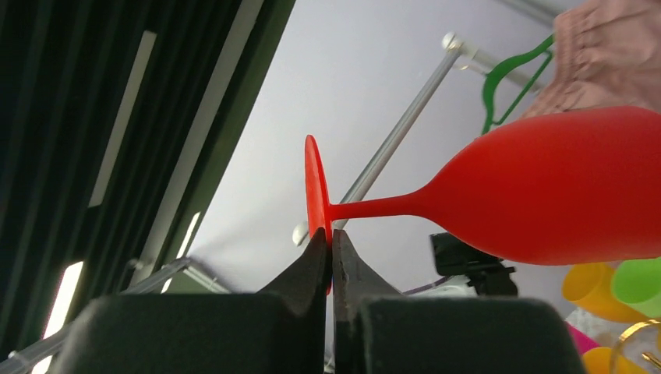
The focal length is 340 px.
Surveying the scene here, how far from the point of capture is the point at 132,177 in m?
2.264

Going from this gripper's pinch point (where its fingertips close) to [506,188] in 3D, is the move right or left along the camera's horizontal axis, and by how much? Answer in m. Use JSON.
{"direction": "right", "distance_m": 0.065}

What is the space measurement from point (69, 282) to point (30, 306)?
0.745 feet

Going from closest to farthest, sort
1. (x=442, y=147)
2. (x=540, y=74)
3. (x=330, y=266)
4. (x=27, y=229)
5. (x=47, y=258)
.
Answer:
(x=330, y=266), (x=540, y=74), (x=442, y=147), (x=27, y=229), (x=47, y=258)

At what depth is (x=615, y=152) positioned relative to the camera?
0.376 feet

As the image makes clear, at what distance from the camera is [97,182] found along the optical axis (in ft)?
6.671

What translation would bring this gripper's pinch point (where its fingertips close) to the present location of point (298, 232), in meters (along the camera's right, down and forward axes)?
(-0.036, 0.026, 0.205)

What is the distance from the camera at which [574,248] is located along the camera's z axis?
12.2 centimetres

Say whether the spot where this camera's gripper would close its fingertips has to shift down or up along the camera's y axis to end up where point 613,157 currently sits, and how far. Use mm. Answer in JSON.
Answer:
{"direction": "up", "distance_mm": 30}

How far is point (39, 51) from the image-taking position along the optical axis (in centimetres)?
136.1

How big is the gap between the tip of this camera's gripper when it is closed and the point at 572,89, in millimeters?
564

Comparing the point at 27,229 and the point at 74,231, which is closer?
the point at 27,229

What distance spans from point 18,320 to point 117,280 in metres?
0.707

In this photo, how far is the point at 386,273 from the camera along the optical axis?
90.6 centimetres

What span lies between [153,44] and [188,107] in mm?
580

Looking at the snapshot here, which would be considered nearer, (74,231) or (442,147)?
(442,147)

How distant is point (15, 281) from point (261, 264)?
1.857m

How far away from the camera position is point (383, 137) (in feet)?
2.717

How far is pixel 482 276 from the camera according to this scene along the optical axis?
1.788 ft

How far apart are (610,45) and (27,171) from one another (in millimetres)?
2208

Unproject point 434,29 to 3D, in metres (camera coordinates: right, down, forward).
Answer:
(0.223, -0.357, 0.743)

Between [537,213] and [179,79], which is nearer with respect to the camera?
[537,213]

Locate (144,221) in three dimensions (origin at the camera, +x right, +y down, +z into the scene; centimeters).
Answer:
(-149.7, 24.4, 265.2)

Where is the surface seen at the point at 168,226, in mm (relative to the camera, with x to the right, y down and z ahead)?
(-1363, 294, 2774)

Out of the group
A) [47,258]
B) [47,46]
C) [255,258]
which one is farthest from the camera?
[47,258]

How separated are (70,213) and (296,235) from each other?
224.6cm

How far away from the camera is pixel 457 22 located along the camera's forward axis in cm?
72.7
